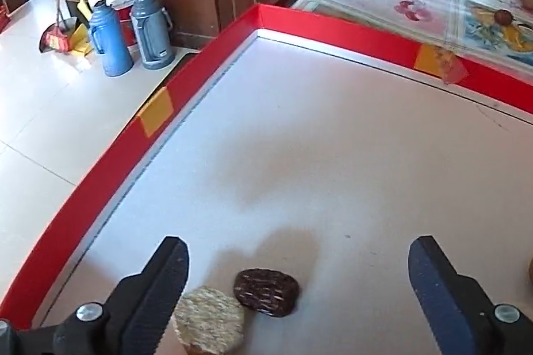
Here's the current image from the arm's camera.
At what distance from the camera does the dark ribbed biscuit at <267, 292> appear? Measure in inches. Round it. Roughly 5 inches
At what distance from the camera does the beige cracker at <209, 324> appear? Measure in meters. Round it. Roughly 0.11 meters
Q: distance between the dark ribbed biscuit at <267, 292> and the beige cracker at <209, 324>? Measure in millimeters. Roughly 25 millimeters
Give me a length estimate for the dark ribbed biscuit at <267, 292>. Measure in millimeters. Roughly 26 millimeters
